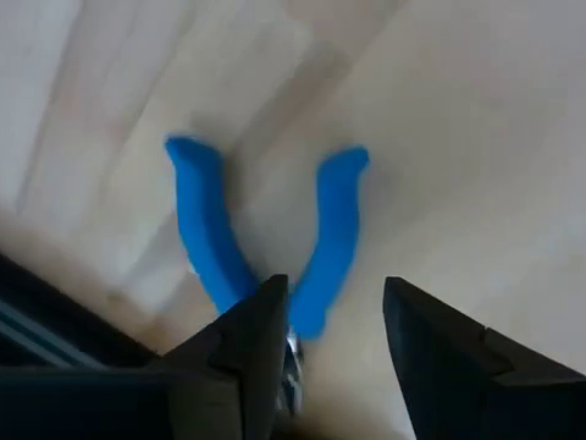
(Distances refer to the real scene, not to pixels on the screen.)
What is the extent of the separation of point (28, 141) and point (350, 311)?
154 millimetres

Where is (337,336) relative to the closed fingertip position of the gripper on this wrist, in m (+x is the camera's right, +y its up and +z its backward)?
(0.009, -0.034, -0.074)

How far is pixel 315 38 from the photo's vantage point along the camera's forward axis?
0.417 feet

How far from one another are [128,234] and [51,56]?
75mm

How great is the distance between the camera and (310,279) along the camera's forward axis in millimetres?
158

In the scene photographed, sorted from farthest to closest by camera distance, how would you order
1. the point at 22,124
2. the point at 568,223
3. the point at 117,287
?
the point at 117,287 → the point at 22,124 → the point at 568,223

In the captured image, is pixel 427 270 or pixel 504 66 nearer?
pixel 504 66

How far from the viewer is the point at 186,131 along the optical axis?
0.150m

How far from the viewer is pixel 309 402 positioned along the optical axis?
20.6 centimetres

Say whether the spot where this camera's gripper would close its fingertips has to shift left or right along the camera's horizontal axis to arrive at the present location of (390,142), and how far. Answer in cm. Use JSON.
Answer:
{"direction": "right", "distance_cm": 2.3}

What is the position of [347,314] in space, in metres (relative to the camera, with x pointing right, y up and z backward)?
(0.024, -0.042, -0.177)

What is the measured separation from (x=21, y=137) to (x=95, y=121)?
3.7 cm

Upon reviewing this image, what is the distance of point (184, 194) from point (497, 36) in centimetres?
11.7

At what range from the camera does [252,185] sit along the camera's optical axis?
15.5 cm

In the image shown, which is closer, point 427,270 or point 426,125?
point 426,125

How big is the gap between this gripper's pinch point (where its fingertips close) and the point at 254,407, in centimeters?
4.8

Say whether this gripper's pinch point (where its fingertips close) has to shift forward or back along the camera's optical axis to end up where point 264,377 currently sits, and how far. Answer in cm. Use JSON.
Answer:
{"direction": "back", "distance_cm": 3.6}

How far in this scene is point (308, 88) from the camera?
5.31 inches

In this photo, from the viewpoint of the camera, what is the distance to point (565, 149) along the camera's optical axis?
0.422 ft

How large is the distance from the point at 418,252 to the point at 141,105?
0.395 feet

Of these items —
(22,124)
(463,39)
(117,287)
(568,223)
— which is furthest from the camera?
(117,287)

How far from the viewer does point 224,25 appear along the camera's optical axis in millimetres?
130

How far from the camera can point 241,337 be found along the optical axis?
0.068m

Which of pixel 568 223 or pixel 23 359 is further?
pixel 23 359

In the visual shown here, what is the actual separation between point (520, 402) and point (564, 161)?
4.34 inches

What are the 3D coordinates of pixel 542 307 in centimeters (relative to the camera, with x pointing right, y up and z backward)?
(10.1, -3.5, -15.7)

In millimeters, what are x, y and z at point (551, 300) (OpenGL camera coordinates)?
(103, -32, -155)
